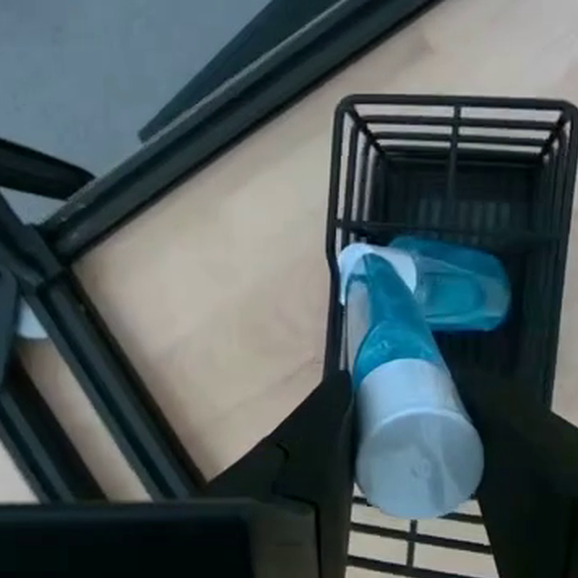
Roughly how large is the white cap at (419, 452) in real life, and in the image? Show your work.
Real size ≈ 2.6 cm
Edges: (419, 361), (419, 518)
Size in pixels = 518 - 361 = 157 px
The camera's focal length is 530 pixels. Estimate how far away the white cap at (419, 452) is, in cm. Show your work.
Distance = focal length * real size / size in pixels = 530 * 2.6 / 157 = 8.8 cm
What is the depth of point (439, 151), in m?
0.237
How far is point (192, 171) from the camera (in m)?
0.262
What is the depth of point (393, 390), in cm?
8.9
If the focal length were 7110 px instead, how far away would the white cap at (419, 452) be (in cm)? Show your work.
Distance = focal length * real size / size in pixels = 7110 * 2.6 / 157 = 117.7 cm
